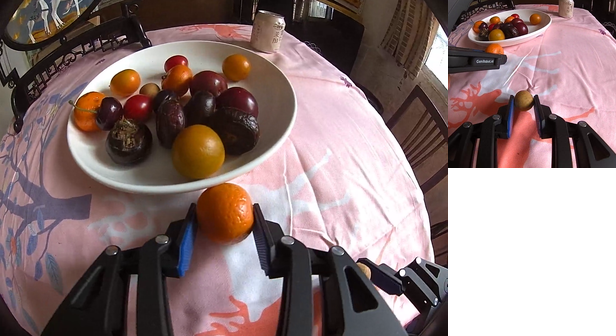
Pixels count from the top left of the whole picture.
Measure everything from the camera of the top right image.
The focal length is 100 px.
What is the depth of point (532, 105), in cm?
11.2
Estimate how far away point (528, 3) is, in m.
0.964
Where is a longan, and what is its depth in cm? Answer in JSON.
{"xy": [523, 100], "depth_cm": 10.9}
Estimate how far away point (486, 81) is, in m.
0.171
